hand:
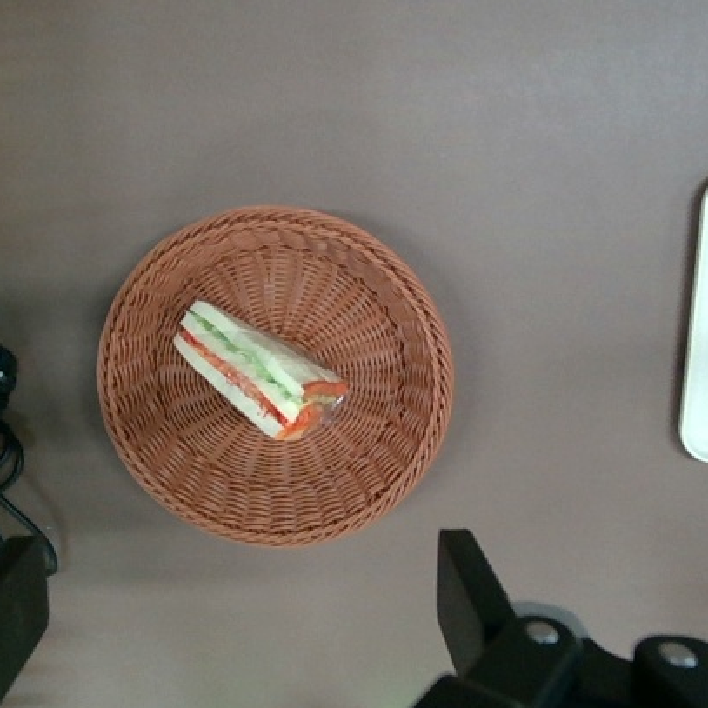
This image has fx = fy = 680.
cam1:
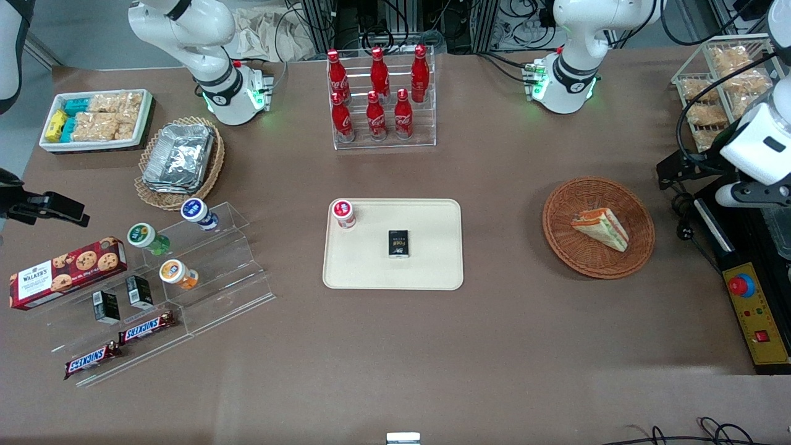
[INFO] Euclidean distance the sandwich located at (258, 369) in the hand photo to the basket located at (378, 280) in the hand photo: 129 mm
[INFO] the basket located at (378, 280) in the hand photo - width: 293 mm
